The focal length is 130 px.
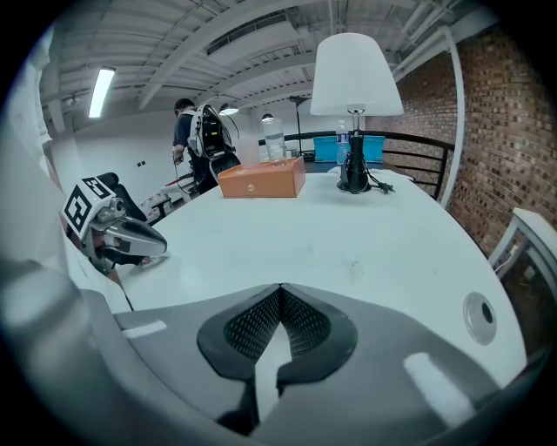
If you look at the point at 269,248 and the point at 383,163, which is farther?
the point at 383,163

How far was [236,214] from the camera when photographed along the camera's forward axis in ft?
0.99

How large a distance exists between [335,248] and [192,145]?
3.599ft

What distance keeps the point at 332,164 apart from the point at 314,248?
0.63 m

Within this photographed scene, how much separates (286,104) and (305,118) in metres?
0.94

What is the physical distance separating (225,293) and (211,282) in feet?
0.10

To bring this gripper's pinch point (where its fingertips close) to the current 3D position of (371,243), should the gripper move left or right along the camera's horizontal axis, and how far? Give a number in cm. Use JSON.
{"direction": "right", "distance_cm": 13.8}

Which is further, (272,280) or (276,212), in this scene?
(276,212)

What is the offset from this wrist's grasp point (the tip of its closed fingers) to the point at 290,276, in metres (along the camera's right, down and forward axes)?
(0.020, 0.014, 0.040)

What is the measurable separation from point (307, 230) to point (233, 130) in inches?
217.28

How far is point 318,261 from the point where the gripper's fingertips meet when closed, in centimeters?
7.6

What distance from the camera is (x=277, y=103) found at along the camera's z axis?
4.38 m

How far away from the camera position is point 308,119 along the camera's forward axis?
445.8cm

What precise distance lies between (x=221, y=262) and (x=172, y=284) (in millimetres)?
83

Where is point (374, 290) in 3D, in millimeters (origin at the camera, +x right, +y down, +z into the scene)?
(100, 75, 111)

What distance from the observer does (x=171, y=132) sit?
2660mm

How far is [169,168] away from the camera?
9.281 ft

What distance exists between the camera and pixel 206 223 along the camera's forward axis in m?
0.29

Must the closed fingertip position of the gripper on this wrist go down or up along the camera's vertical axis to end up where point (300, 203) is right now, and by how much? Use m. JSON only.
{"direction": "up", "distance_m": 0.090}

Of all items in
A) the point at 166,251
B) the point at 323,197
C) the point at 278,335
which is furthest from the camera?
the point at 323,197

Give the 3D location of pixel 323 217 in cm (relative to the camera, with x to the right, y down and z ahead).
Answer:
(8.2, -0.4, 23.8)

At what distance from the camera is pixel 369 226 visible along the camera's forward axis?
195mm

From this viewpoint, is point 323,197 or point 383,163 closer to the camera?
point 323,197

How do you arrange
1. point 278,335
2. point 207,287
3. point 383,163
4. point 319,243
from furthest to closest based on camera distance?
point 383,163
point 319,243
point 207,287
point 278,335

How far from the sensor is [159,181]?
265.2 centimetres

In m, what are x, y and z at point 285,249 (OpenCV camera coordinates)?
(0.009, 0.043, 0.185)

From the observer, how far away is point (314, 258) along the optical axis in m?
0.16
